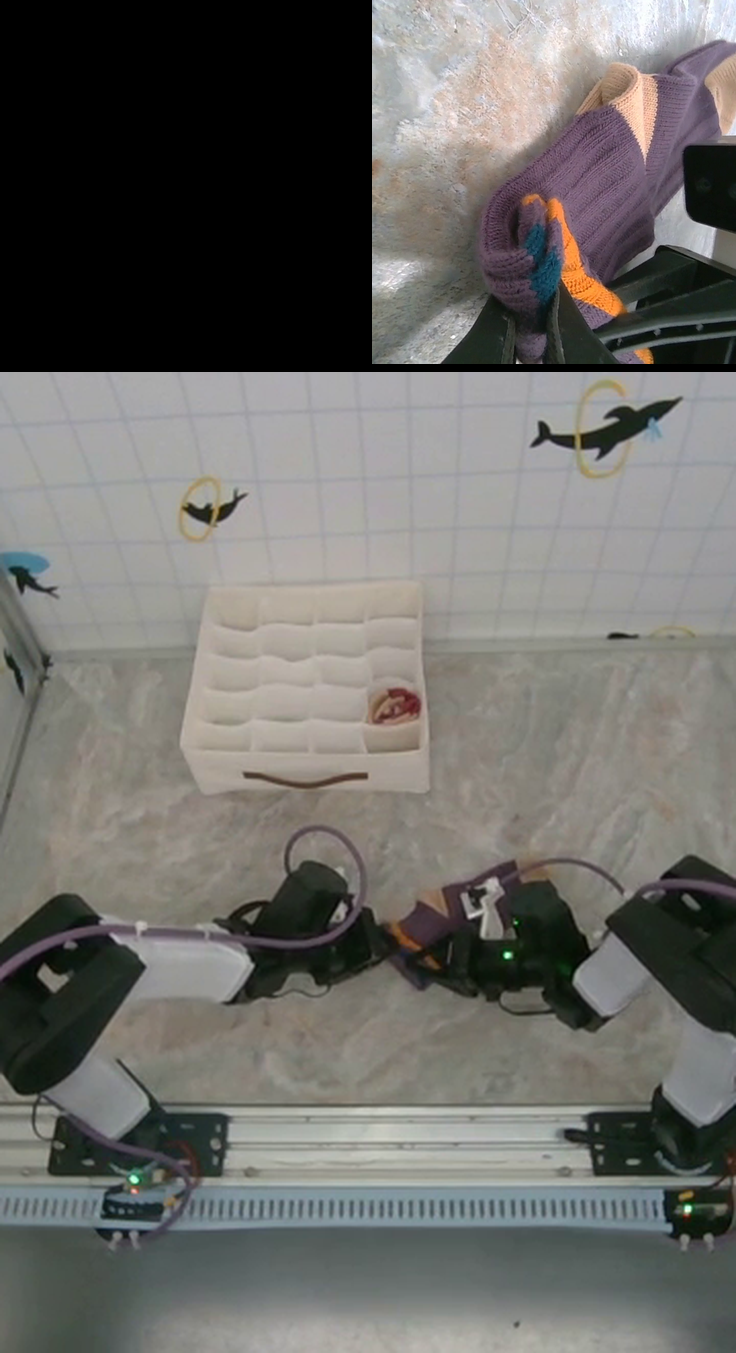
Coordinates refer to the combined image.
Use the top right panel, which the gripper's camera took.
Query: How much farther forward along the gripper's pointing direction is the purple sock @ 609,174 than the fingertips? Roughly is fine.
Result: Still 4 centimetres.
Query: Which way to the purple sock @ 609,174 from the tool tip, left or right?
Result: The purple sock @ 609,174? right.
